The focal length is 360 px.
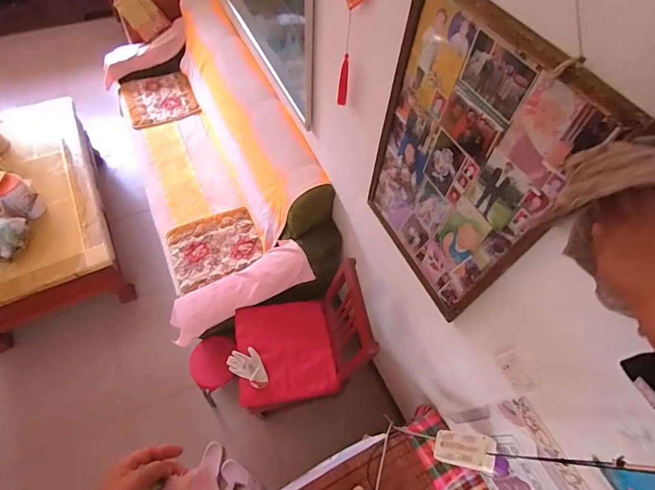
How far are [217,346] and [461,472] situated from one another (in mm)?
1049

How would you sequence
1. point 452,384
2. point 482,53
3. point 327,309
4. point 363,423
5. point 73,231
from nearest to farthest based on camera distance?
point 482,53
point 452,384
point 327,309
point 363,423
point 73,231

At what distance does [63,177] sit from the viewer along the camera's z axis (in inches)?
70.33

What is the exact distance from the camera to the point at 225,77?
1.857 m

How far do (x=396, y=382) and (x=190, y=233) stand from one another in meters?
1.177

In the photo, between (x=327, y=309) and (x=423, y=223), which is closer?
(x=423, y=223)

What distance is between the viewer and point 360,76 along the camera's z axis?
89.5cm

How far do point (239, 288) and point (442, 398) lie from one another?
85.7cm

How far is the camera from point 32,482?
157.7 cm

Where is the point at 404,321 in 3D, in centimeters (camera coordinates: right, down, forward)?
(26.1, 25.8, 119.5)

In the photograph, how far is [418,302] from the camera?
103.0cm

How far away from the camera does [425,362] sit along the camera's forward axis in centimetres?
114.6

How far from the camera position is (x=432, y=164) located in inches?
29.02

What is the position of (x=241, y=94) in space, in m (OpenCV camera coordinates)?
(-0.451, -0.787, 1.855)

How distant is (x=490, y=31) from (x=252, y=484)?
1.702 meters

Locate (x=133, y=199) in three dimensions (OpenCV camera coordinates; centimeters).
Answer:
(-129.9, -30.3, 238.1)

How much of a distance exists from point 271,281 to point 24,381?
4.348 ft

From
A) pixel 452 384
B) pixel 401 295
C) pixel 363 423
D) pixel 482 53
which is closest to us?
pixel 482 53

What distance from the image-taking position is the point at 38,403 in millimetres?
1689

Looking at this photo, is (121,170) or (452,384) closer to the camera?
(452,384)

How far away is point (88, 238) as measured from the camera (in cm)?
163.1

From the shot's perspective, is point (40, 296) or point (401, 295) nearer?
point (401, 295)

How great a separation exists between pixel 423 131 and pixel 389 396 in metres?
1.219
